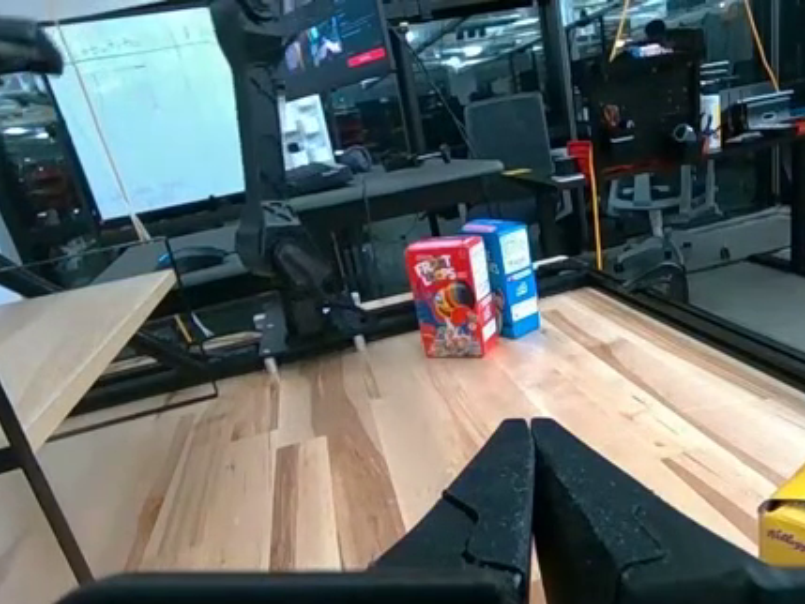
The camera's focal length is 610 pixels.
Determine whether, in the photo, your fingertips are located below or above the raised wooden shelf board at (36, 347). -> Below
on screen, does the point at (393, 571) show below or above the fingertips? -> Below
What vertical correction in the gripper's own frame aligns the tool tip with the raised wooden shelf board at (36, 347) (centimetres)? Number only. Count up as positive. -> -9.3
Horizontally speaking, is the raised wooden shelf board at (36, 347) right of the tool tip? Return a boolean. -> False
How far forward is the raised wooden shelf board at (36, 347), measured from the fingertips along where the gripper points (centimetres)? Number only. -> 28.3
